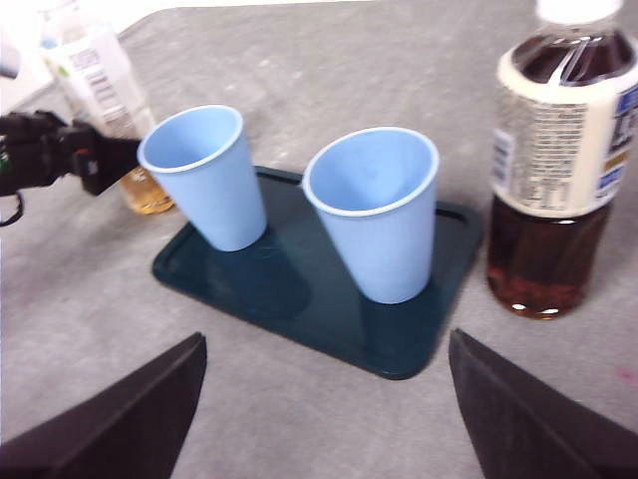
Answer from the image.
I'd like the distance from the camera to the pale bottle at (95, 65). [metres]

That's 0.350 m.

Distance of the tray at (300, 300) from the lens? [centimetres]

The camera is 35.1 cm from the tray at (300, 300).

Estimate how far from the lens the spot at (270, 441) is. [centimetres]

28.9 cm or so.

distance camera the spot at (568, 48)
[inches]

7.2 in, roughly.

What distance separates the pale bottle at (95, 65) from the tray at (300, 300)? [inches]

My estimate is 9.6 in.

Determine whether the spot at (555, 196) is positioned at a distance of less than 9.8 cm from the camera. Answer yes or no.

No.

